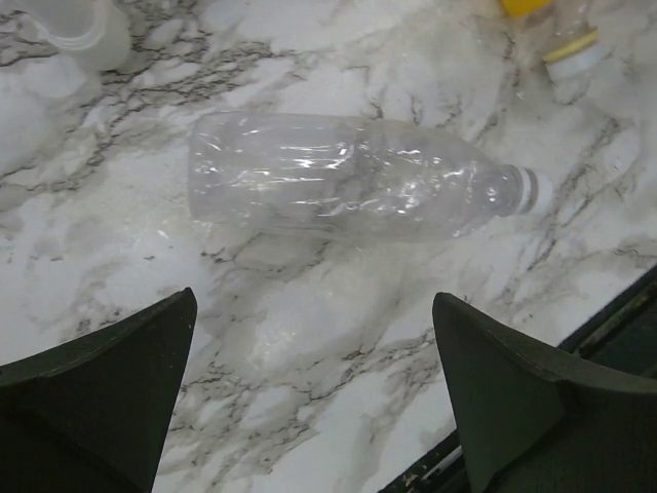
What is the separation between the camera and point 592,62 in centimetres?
24.1

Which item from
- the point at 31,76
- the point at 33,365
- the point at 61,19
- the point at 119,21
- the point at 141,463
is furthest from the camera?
the point at 31,76

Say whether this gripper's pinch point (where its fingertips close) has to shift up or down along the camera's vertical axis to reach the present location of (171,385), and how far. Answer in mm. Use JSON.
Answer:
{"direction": "down", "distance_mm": 24}

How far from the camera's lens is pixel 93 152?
23.8cm

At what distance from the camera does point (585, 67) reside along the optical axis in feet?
0.794

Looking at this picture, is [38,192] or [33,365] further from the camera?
[38,192]

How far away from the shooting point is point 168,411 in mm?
126

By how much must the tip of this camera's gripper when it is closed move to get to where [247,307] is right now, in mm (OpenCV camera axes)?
(-49, 18, 118)

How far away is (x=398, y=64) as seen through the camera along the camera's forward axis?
259 mm

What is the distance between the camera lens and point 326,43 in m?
0.250

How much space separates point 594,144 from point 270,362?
280mm

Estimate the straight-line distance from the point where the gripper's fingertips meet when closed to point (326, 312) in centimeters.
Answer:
12.9

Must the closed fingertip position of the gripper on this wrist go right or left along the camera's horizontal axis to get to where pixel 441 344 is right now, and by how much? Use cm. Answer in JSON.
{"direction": "right", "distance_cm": 4.5}

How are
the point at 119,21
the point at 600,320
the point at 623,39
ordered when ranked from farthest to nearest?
the point at 600,320, the point at 623,39, the point at 119,21

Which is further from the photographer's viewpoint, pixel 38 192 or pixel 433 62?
pixel 433 62

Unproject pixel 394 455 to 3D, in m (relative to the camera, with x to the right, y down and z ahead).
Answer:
(0.047, 0.153, 0.301)

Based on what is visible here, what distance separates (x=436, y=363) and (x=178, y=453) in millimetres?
193

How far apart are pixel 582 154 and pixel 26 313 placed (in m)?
0.389

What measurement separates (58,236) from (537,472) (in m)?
0.269

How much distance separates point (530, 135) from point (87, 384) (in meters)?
0.295

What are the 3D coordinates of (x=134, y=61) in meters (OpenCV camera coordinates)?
(-0.116, -0.112, 0.235)

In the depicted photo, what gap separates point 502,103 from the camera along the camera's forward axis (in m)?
0.274

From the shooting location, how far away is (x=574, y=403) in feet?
0.209

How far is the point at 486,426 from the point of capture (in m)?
0.100

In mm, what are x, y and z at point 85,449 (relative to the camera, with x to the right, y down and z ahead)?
(-52, 42, 84)

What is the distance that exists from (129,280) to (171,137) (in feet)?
0.307

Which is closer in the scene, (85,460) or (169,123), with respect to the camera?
(85,460)
